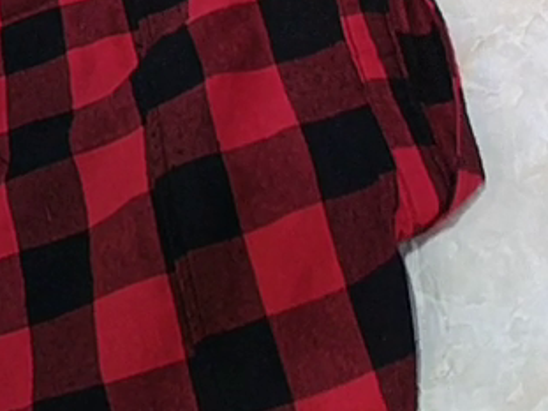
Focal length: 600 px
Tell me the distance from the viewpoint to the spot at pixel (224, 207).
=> It's about 10.6 in away.
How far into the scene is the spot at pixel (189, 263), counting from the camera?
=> Roughly 10.4 in.
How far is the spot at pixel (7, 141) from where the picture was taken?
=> Somewhere near 12.1 in.
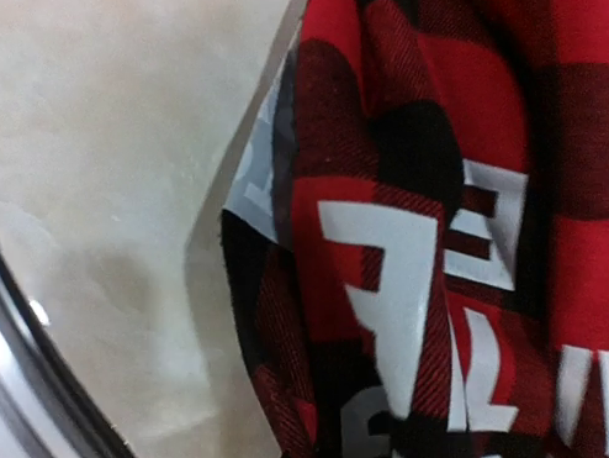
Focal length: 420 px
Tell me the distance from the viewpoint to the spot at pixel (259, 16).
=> It's about 5.2 in away.
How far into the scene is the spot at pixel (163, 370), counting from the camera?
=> Roughly 4.7 in.
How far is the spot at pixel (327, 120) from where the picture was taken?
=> Somewhere near 3.7 in.
